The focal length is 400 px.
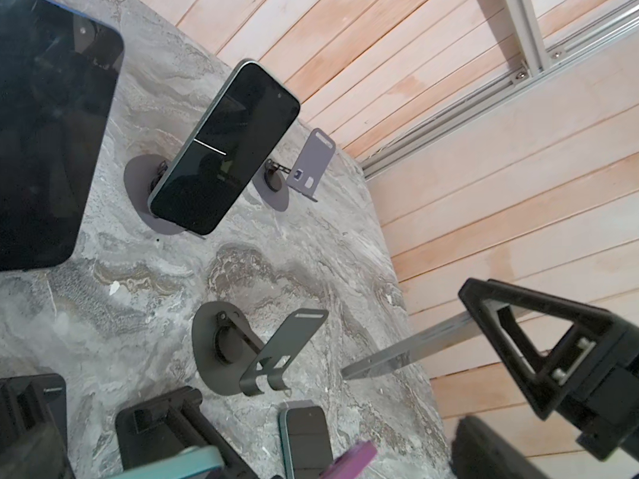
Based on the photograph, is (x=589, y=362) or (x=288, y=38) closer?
(x=589, y=362)

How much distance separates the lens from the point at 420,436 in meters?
0.639

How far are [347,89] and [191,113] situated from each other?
0.355 metres

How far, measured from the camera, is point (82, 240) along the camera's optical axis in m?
0.285

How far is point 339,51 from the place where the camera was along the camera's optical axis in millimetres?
644

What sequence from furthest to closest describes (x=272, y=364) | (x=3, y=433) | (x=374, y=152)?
(x=374, y=152) > (x=272, y=364) > (x=3, y=433)

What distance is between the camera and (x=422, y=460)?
2.019 feet

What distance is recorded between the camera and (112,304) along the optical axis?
0.948 feet

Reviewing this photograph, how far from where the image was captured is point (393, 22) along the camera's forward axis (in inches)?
24.82

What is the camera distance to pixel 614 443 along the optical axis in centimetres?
23.4

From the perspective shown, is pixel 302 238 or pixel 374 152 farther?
pixel 374 152

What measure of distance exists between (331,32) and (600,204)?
511mm

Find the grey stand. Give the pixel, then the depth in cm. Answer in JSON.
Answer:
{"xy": [310, 157], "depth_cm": 51.0}

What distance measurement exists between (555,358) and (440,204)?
0.623 metres

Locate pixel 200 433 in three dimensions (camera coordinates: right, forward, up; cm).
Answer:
(-8.1, 26.8, -12.2)

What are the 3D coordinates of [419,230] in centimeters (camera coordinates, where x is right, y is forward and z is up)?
(19.7, 86.3, 2.0)

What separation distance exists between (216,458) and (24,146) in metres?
0.171

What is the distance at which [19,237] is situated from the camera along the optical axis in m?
0.204

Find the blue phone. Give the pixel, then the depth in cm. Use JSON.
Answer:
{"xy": [37, 130], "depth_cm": 18.7}
